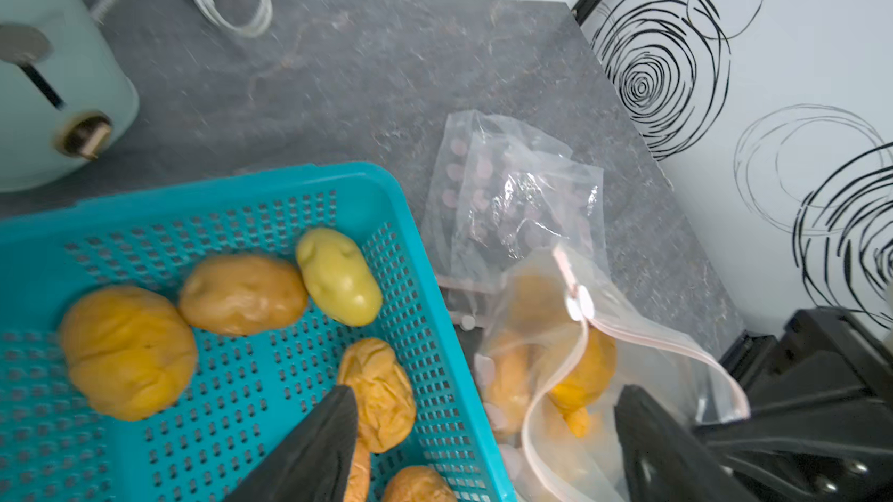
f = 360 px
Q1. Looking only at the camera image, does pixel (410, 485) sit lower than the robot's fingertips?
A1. Yes

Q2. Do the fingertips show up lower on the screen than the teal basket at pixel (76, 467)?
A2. No

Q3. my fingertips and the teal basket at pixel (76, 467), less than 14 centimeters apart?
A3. No

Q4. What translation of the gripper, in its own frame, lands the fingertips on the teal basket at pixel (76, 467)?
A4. Left: 26.4 centimeters, then down: 15.3 centimeters, then forward: 7.3 centimeters

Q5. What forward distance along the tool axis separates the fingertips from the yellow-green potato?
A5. 18.4 centimeters

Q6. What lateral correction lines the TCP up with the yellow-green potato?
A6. Left: 12.3 centimeters

